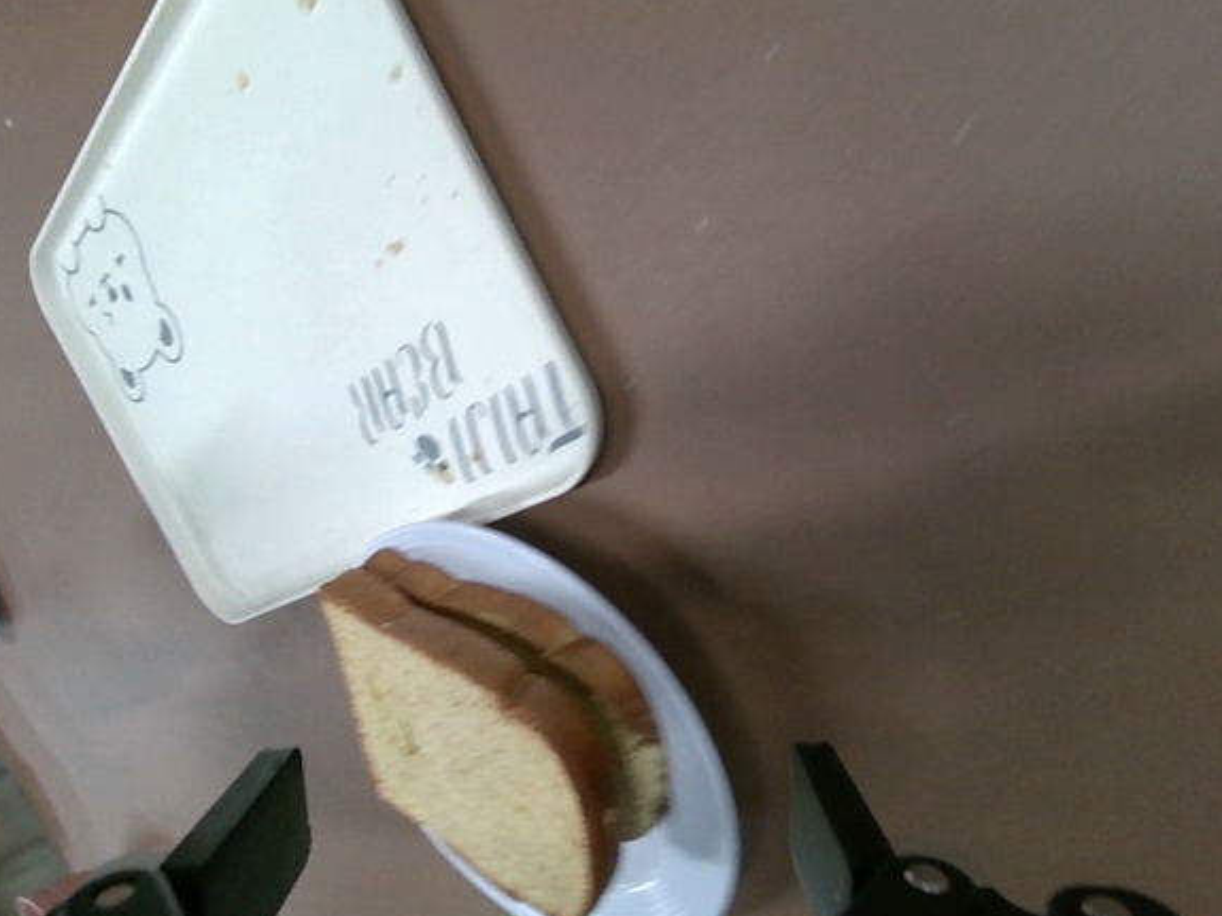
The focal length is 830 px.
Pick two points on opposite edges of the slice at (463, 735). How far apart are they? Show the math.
Physical span ~ 14.5 cm
Edges: (332, 635), (615, 850)
Apparent span = sqrt((615 - 332)**2 + (850 - 635)**2) = 355 px
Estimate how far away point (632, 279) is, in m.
0.28
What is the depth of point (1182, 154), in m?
0.19
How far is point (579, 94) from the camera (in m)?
0.27
